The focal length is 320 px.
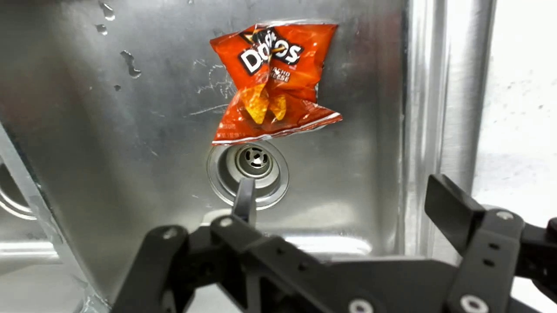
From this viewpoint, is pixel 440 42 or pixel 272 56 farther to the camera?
pixel 272 56

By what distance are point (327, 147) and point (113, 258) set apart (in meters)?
0.315

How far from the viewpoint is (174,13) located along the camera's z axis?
0.347 meters

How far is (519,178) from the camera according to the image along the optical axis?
0.246 meters

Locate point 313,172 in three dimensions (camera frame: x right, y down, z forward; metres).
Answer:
(0.043, 0.021, 0.406)

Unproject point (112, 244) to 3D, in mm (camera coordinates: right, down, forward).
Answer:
(-223, 116, 422)

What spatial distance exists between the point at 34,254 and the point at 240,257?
0.671 meters

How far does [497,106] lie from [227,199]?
0.336m

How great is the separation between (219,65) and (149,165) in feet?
0.585

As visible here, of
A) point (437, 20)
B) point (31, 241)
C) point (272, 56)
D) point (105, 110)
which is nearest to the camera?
point (437, 20)

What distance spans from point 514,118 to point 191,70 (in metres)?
0.316

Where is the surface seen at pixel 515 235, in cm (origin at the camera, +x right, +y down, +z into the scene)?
(7.6, 2.6, 10.4)

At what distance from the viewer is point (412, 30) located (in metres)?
0.214

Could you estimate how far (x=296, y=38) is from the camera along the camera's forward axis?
322 mm

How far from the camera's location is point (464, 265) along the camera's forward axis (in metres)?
0.084

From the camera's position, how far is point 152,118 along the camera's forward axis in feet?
1.341

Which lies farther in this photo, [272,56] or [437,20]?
[272,56]

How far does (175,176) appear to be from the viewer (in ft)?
1.462

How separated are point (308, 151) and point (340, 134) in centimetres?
4.5

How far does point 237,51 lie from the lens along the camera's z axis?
33.2cm

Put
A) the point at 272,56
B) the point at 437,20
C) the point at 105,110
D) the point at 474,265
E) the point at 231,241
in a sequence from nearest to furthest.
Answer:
the point at 474,265, the point at 231,241, the point at 437,20, the point at 272,56, the point at 105,110

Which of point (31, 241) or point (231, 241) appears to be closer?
point (231, 241)

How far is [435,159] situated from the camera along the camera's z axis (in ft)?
0.816
